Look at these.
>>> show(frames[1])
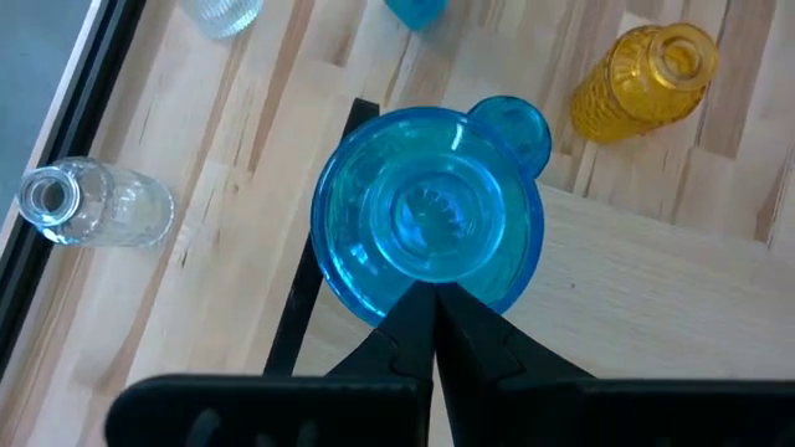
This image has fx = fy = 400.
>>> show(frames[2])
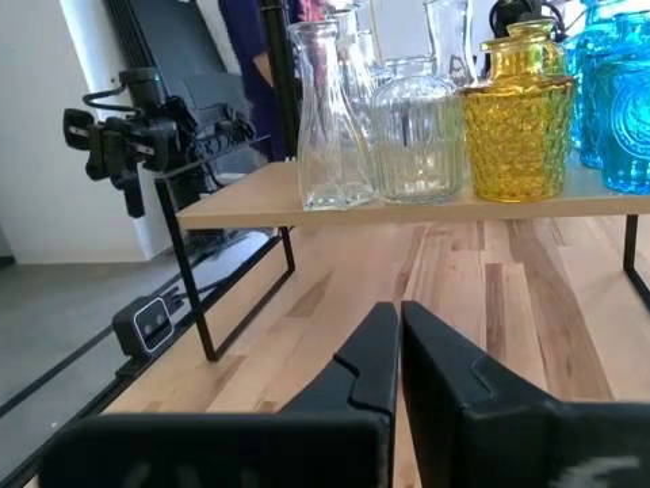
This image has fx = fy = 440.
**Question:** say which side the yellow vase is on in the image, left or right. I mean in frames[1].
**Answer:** Right.

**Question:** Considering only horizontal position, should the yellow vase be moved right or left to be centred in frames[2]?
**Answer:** Left.

